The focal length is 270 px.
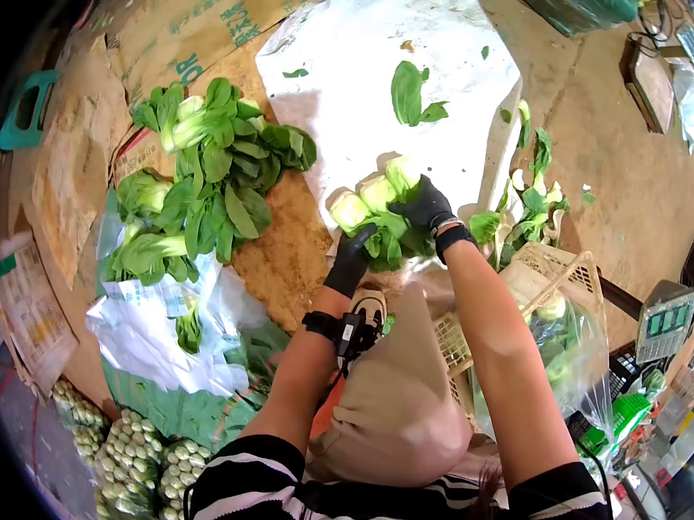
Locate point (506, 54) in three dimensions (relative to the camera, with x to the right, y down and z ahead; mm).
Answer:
(332, -460, 374)

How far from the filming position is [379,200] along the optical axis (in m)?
0.463

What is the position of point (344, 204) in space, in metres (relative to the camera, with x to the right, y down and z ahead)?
(-0.006, -0.096, 0.458)

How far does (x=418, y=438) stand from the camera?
0.167 metres

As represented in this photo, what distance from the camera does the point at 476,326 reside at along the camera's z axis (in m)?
0.278

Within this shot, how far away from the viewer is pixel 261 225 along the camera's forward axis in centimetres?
47.8

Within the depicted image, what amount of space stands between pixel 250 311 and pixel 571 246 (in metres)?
0.856

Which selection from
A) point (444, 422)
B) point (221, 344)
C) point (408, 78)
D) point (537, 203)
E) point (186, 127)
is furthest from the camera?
point (221, 344)

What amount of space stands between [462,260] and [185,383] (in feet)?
2.399

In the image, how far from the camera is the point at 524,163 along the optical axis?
0.481m

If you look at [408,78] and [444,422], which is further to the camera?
[408,78]

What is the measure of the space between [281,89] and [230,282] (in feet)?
1.371

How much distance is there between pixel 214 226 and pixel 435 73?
0.516 meters

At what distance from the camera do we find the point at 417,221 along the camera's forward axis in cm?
39.5

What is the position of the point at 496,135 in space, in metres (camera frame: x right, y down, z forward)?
(0.317, -0.274, 0.465)

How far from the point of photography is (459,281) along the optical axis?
1.045 feet

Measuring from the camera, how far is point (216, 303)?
22.48 inches

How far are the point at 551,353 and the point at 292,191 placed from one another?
1.882 ft

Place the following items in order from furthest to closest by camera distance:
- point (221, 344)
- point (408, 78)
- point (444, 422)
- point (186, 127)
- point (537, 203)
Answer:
1. point (221, 344)
2. point (537, 203)
3. point (408, 78)
4. point (186, 127)
5. point (444, 422)

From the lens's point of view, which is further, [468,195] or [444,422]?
[468,195]

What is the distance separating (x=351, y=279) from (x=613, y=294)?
0.612 meters

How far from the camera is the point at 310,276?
0.563 meters

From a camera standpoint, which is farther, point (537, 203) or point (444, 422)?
point (537, 203)
